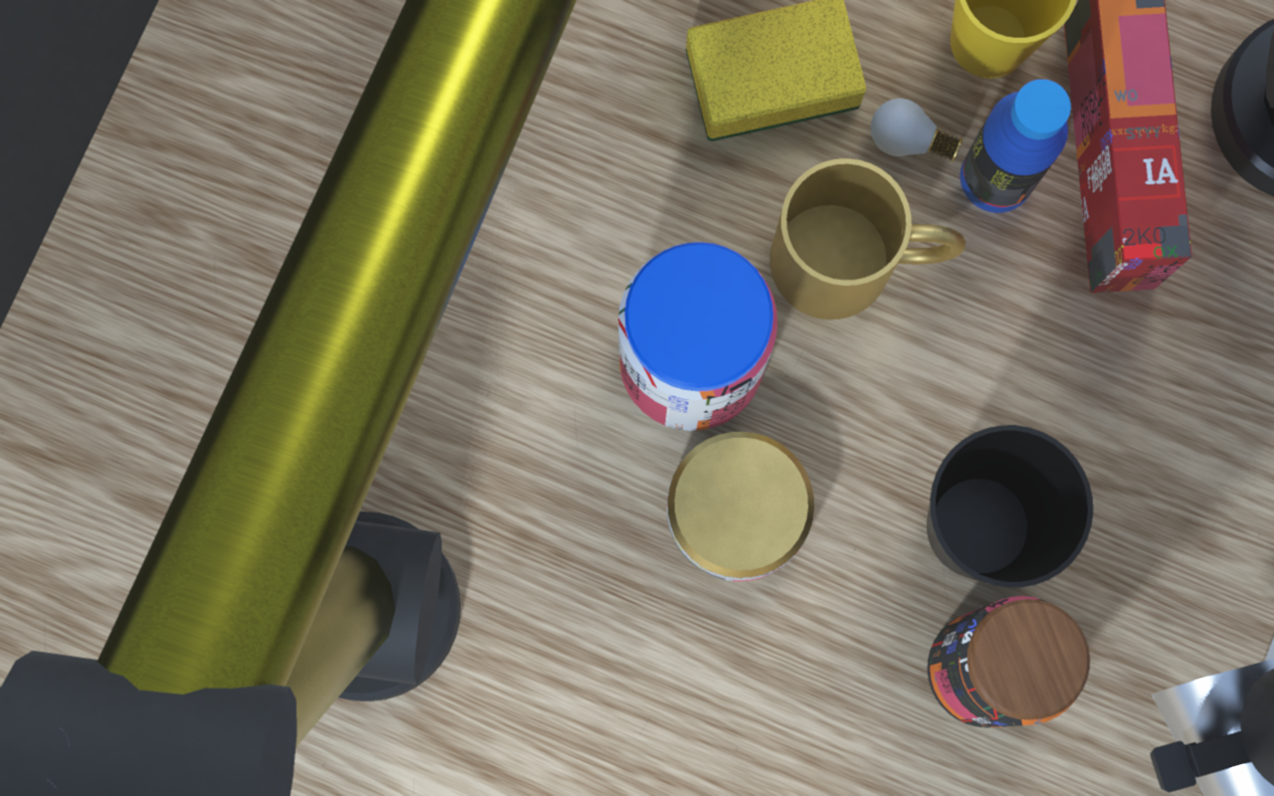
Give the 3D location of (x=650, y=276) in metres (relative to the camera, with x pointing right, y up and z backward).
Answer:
(0.007, 0.065, -1.149)

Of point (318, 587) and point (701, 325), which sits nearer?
point (318, 587)

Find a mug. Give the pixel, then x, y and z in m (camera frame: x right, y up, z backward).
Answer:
(848, 239), at (0.127, 0.096, -1.292)

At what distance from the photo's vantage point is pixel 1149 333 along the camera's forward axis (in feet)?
4.224

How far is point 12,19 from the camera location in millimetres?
1120

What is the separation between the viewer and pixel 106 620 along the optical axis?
1.257 metres

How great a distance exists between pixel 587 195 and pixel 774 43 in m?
0.144

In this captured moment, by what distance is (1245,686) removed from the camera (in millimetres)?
1112

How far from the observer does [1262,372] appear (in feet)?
4.212

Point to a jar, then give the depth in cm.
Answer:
[1009, 664], 110.6 cm

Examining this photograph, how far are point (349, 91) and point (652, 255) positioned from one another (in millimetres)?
211

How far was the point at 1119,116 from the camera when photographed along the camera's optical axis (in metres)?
1.218

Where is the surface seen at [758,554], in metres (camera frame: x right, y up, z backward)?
(0.070, -0.090, -1.230)

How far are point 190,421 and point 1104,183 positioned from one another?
0.554 meters

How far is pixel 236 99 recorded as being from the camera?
1308mm

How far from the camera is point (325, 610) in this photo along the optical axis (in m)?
0.966

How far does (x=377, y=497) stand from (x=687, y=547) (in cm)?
18.8

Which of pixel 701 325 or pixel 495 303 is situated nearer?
pixel 701 325

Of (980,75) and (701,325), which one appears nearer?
(701,325)
